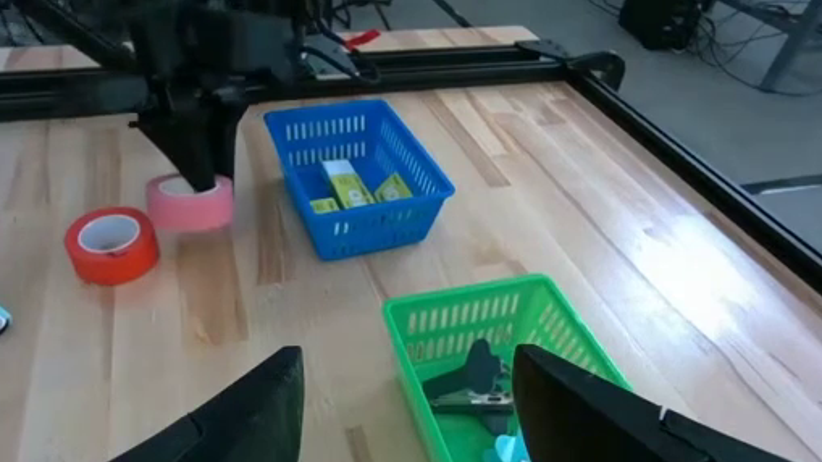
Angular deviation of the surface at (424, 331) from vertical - 9°
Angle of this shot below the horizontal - 39°
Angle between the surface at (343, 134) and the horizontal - 69°
